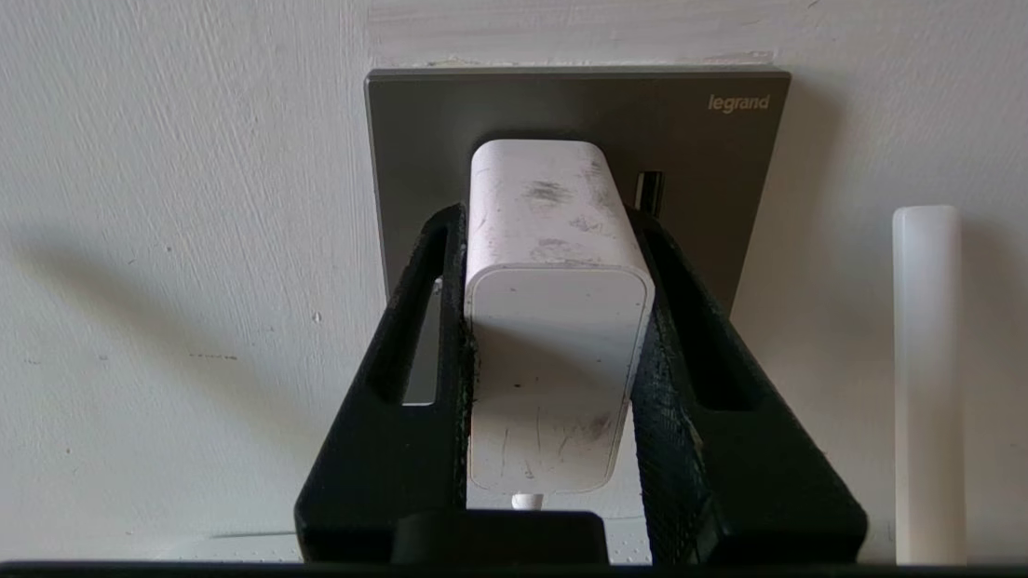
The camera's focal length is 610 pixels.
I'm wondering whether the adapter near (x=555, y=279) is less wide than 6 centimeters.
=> Yes.
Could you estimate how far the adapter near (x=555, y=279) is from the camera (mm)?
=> Approx. 94 millimeters.
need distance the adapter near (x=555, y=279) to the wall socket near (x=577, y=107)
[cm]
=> Approx. 5.0 centimeters.
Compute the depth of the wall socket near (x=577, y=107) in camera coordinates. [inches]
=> Approx. 5.1 inches.
